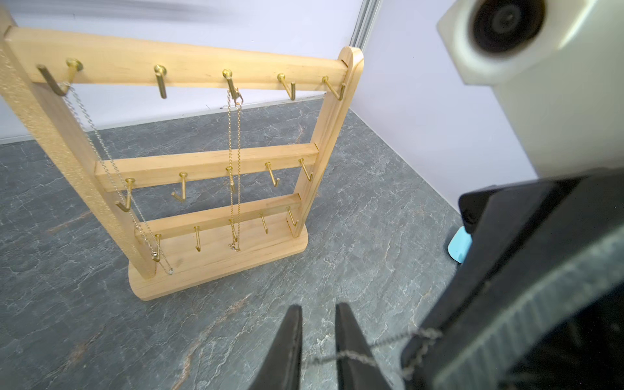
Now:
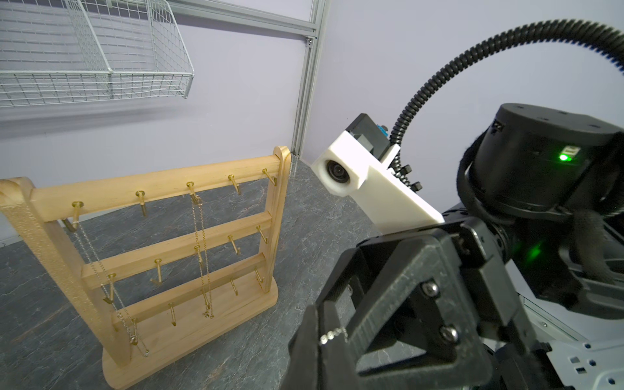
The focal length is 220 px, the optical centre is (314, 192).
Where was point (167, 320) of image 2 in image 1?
[191, 244]
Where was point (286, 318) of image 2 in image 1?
[314, 268]
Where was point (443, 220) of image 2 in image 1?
moved
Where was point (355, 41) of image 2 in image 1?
out of view
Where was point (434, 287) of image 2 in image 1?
moved
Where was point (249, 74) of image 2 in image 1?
out of view
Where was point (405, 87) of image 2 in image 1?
hidden
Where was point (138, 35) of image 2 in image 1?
out of view
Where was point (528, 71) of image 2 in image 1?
out of view
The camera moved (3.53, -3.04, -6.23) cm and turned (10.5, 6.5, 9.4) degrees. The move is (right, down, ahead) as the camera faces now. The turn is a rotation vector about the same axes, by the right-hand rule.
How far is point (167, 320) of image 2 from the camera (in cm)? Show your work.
In image 1: (191, 244)
Lens distortion: small, but non-square pixels can throw off triangulation
Depth ≈ 34.4 cm
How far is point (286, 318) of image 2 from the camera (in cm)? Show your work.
In image 1: (314, 268)
Lens distortion: small, but non-square pixels can throw off triangulation
Depth ≈ 39.8 cm
